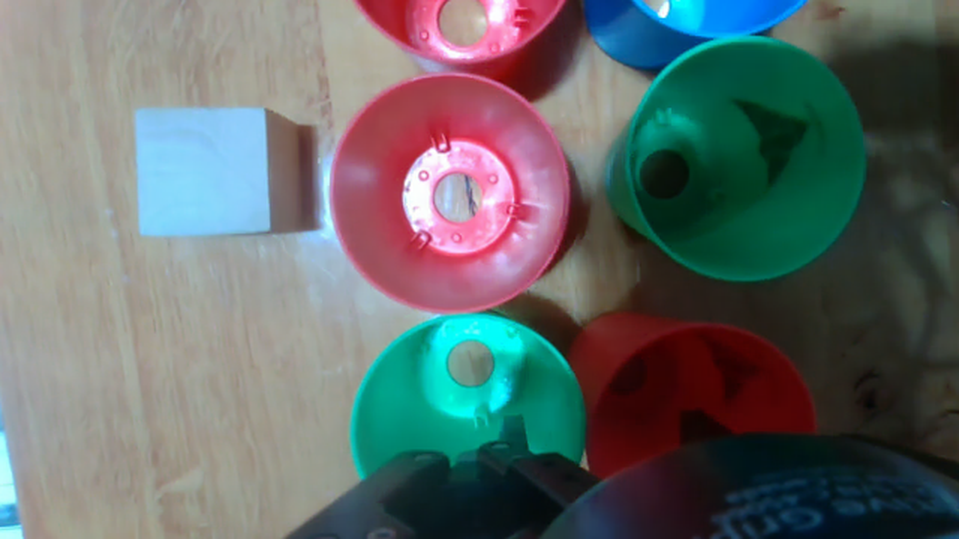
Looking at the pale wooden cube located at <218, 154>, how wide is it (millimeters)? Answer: 62mm
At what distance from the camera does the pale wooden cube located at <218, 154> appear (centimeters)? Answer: 25.2cm
